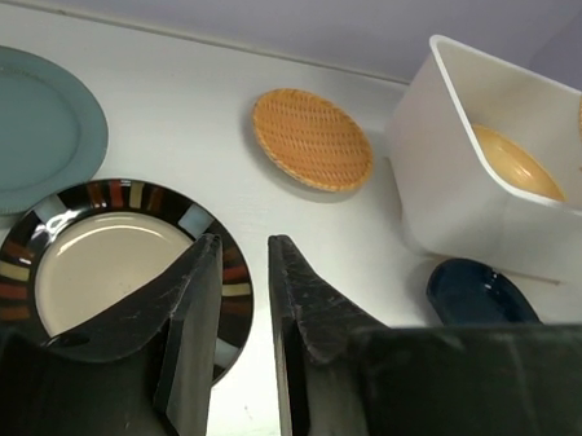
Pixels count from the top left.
Question: What depth does the camera see the spot at [135, 175] at?
Answer: approx. 520 mm

Question: Say the depth of the spot at [124, 52].
Answer: approx. 622 mm

Question: Next, the distance between the spot at [216, 161] and the spot at [254, 245].
Answer: approx. 115 mm

